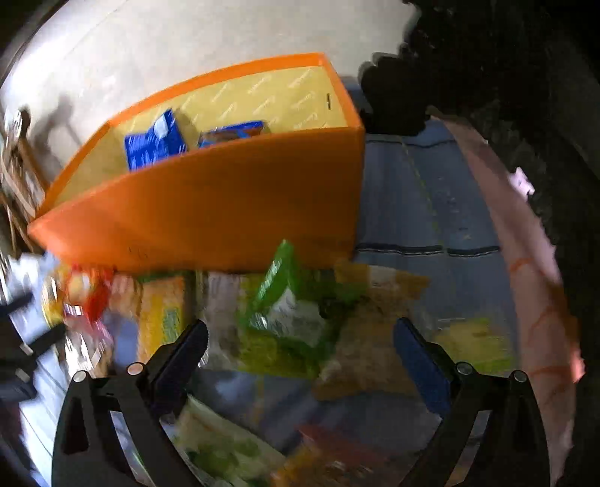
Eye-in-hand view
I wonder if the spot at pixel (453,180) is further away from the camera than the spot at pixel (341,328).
yes

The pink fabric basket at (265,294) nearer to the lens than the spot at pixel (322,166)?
not in the image

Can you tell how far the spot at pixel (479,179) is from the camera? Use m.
0.208

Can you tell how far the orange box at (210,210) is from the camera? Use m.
0.112

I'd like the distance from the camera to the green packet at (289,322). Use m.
0.130

